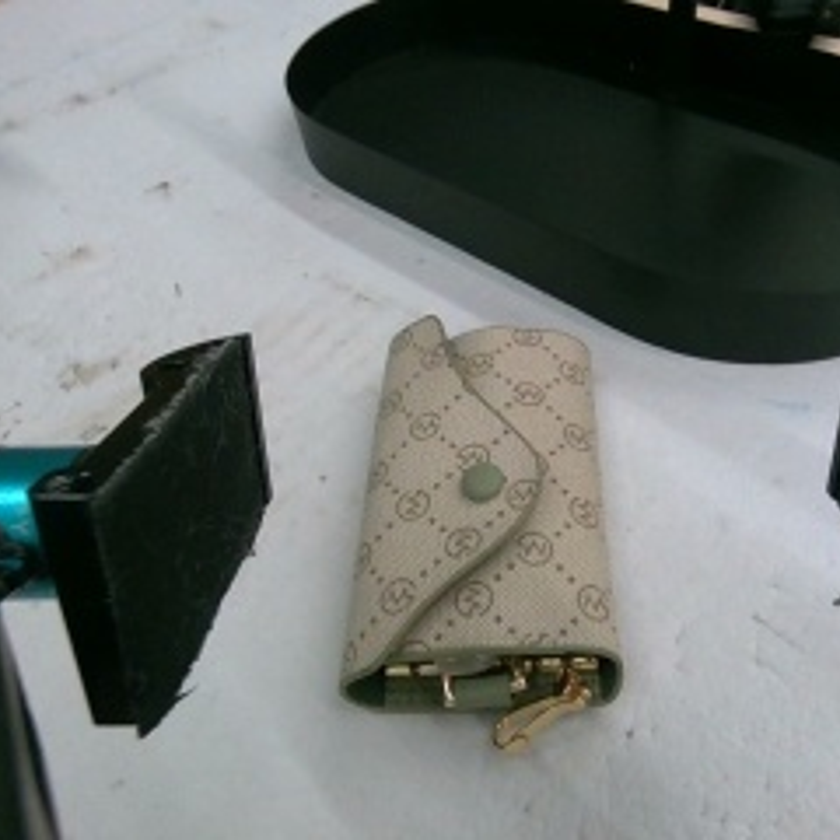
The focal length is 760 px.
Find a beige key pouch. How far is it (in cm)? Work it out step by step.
Position in the image: (495, 516)
Edges: (367, 518), (606, 548)
Apparent size = √((606 - 367)² + (548 - 518)²) = 241 px
Actual size ≈ 5.8 cm
Depth = focal length × actual size / apparent size = 760 × 5.8 / 241 = 18.3 cm
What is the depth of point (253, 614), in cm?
19.7
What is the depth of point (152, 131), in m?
0.375
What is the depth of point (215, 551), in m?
0.089
